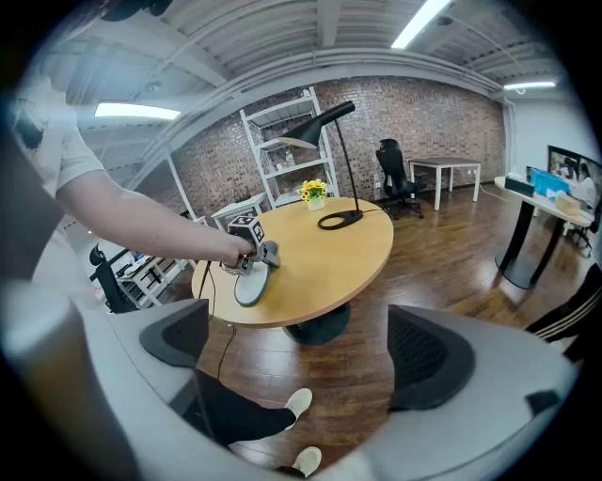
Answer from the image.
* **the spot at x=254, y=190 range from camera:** 310.3 cm
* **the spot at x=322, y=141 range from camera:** 246.9 cm
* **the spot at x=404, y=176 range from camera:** 186.7 cm
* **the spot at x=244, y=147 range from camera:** 263.0 cm
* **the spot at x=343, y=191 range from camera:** 299.8 cm
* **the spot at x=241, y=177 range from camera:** 295.4 cm
